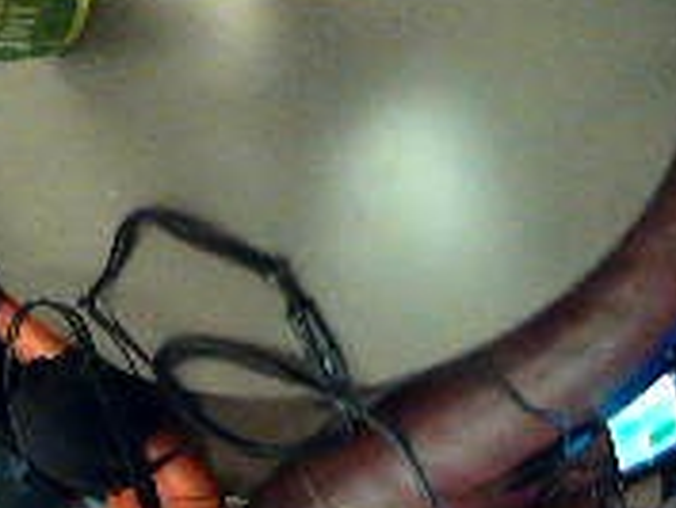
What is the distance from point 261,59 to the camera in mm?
83

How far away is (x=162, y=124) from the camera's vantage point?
0.10 m

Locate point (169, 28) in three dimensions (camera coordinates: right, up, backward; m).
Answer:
(-0.062, 0.085, -0.076)

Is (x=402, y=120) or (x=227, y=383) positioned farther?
(x=227, y=383)

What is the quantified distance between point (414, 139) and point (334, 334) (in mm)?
101

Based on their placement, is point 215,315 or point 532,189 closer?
point 532,189

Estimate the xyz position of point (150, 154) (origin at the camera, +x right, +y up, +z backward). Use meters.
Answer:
(-0.082, 0.042, -0.104)

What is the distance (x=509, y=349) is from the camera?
0.502 ft

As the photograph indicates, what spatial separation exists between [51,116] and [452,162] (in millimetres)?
199

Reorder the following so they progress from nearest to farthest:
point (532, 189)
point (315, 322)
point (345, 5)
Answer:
point (345, 5) < point (532, 189) < point (315, 322)

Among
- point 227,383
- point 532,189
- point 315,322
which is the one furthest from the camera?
point 227,383

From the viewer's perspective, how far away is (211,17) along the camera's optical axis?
0.244 ft

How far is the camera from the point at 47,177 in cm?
11.5

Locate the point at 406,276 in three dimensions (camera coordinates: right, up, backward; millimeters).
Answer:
(30, -10, -127)

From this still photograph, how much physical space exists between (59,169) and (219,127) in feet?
0.38

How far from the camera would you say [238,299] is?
5.83 inches

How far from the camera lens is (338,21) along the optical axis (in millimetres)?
75

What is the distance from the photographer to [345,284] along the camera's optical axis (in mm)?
131

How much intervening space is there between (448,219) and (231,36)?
0.11 metres

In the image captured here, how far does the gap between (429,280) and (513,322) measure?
0.06 meters

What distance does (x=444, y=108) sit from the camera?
8.8 cm

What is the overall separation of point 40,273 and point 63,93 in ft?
0.57

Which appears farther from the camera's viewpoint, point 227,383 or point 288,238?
point 227,383
